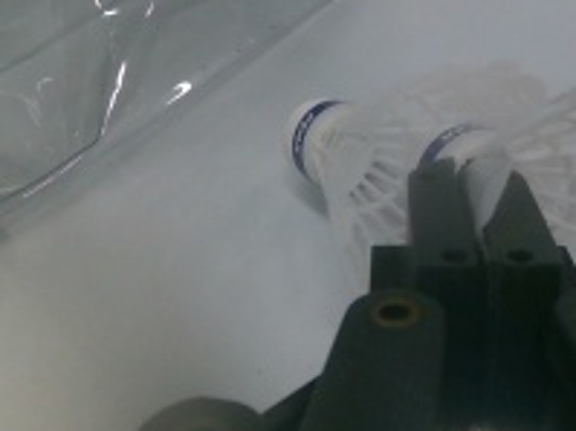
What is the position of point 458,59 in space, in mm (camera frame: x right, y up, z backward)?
(59, 55, -211)

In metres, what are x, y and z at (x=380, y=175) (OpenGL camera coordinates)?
(0.023, 0.010, -0.154)

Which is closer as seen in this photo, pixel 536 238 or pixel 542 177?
pixel 536 238

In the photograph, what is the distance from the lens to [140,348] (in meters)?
0.19

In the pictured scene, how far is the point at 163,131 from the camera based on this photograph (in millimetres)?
247

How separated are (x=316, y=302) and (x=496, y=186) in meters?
0.08

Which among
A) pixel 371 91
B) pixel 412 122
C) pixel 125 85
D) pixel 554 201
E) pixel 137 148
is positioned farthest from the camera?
pixel 125 85

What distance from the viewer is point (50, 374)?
0.19m

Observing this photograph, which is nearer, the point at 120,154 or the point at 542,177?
the point at 542,177

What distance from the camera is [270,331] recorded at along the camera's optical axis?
6.76 inches

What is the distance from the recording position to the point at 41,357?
19.9cm

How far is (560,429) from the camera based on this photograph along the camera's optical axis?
6.9 centimetres

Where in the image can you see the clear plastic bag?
[82,13]

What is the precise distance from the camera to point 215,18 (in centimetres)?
28.6

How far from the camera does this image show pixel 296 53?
0.815 feet

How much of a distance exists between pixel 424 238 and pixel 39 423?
0.454 ft

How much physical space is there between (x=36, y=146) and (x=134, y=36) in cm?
7.1
